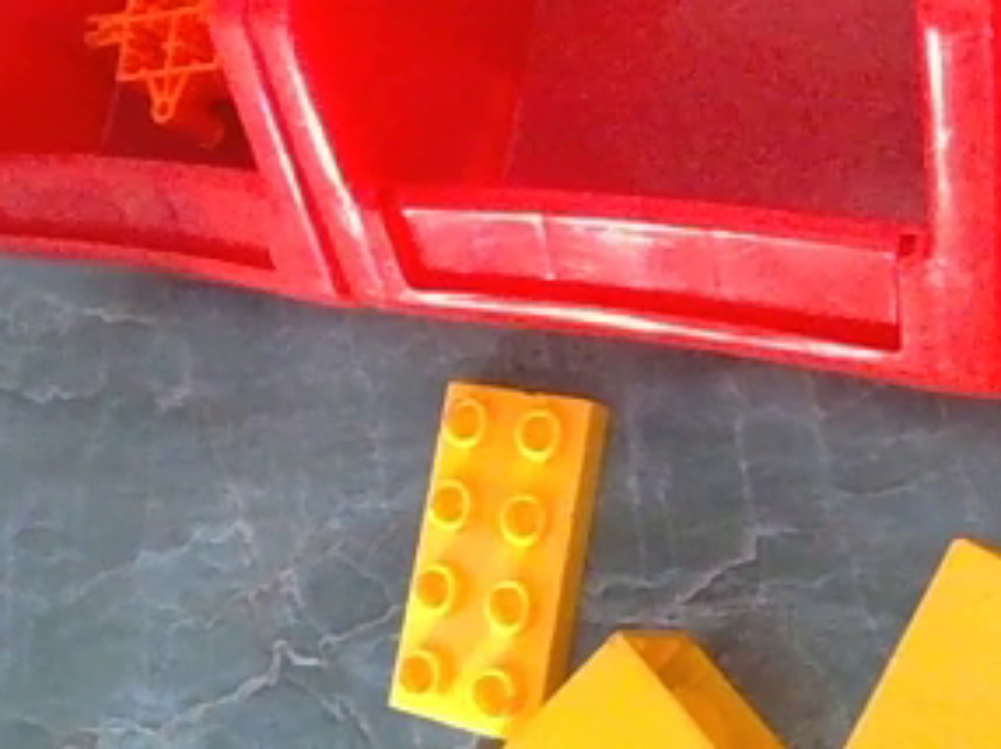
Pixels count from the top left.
(1) Based on the photo, is the yellow brick at pixel column 519, row 453 too wide to grip with fingers that open to 7.8cm?
(a) No
(b) Yes
Solution: a
(2) Left or right: which way does the smooth-faced yellow block at pixel column 985, row 729 travel to reach the yellow brick at pixel column 519, row 453 in this shot?
(a) right
(b) left
Solution: b
(3) For moving the yellow brick at pixel column 519, row 453 to the smooth-faced yellow block at pixel column 985, row 729, state the direction in the image: up or down.
(a) down
(b) up
Solution: a
